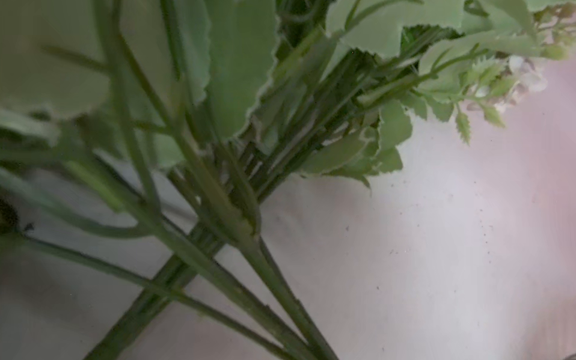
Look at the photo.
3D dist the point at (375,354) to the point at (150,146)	5 inches
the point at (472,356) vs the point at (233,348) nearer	the point at (233,348)
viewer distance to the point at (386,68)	5 inches
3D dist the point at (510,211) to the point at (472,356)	3 inches
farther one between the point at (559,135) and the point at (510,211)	the point at (559,135)
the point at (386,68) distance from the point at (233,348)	4 inches
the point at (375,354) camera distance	6 inches
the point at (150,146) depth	3 inches
